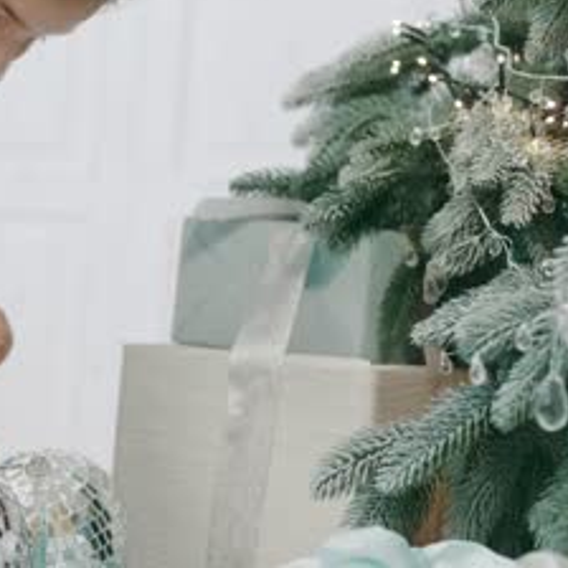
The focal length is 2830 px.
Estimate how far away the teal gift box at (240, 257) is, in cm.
221.1
